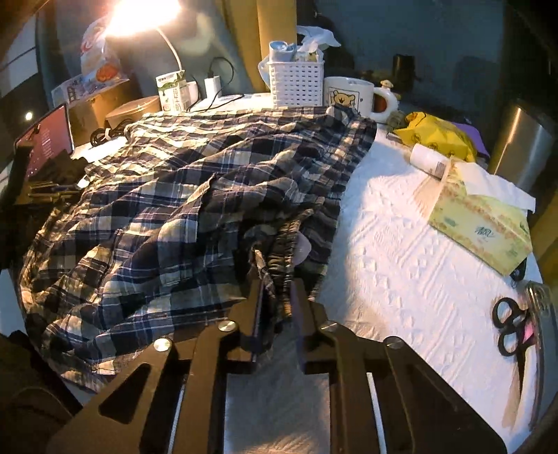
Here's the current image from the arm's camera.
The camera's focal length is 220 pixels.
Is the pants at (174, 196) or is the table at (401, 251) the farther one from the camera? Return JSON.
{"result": "pants"}
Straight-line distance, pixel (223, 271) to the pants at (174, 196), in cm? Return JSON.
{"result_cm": 10.7}
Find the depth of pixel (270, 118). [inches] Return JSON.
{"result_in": 11.2}
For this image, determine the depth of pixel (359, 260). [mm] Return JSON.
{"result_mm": 164}
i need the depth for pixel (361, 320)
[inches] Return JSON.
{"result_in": 5.2}
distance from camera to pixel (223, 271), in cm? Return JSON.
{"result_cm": 13.3}
